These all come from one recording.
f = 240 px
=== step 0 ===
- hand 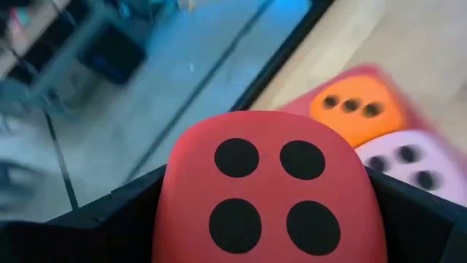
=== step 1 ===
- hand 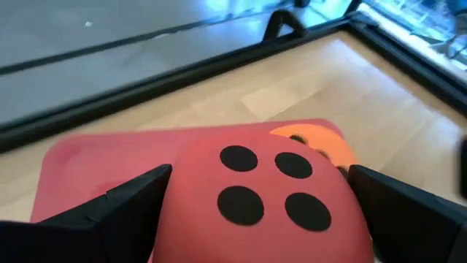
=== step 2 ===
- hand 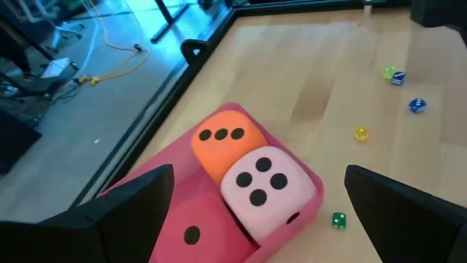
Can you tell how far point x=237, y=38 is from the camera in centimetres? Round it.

The range from the camera to point x=237, y=38 is 66 centimeters.

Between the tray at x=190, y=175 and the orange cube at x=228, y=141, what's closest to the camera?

Weighing the tray at x=190, y=175 against the orange cube at x=228, y=141 for camera distance, the nearer is the orange cube.

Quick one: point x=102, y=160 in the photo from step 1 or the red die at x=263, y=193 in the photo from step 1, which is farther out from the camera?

Of the red die at x=263, y=193 in the photo from step 1 and point x=102, y=160 in the photo from step 1, the camera is farther from point x=102, y=160 in the photo from step 1.

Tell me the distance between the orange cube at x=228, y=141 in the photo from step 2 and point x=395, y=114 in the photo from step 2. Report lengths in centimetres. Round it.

The orange cube at x=228, y=141 in the photo from step 2 and point x=395, y=114 in the photo from step 2 are 27 centimeters apart.

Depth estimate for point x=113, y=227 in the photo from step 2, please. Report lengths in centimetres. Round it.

The depth of point x=113, y=227 in the photo from step 2 is 6 centimeters.

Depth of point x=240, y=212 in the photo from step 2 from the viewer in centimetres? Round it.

In camera coordinates, point x=240, y=212 in the photo from step 2 has a depth of 25 centimeters.

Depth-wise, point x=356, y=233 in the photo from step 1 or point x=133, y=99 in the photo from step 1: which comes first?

Comparing how far point x=356, y=233 in the photo from step 1 and point x=133, y=99 in the photo from step 1 are from the camera, the nearer is point x=356, y=233 in the photo from step 1.

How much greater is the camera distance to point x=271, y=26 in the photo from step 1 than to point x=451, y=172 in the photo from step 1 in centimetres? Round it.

Along the optical axis, point x=271, y=26 in the photo from step 1 is offset behind point x=451, y=172 in the photo from step 1 by 17 centimeters.

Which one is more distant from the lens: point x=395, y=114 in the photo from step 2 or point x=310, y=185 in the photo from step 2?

When point x=395, y=114 in the photo from step 2 and point x=310, y=185 in the photo from step 2 are compared by camera distance, the farther is point x=395, y=114 in the photo from step 2.

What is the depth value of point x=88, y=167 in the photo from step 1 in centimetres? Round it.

Looking through the camera, point x=88, y=167 in the photo from step 1 is about 25 centimeters away.

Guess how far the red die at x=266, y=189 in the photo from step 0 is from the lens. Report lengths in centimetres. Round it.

Seen from the camera, the red die at x=266, y=189 in the photo from step 0 lies at a depth of 8 centimeters.

